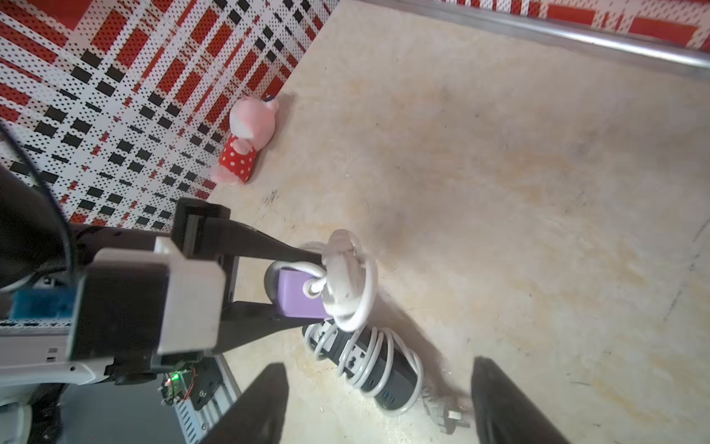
| the purple strip near [296, 297] camera distance | 209 mm |
| the surface at [171, 162] camera distance | 694 mm |
| the surface at [120, 205] camera distance | 673 mm |
| the surface at [694, 251] camera distance | 259 mm |
| the surface at [194, 282] camera distance | 121 mm |
| the surface at [284, 298] camera distance | 207 mm |
| the surface at [261, 94] depth estimate | 744 mm |
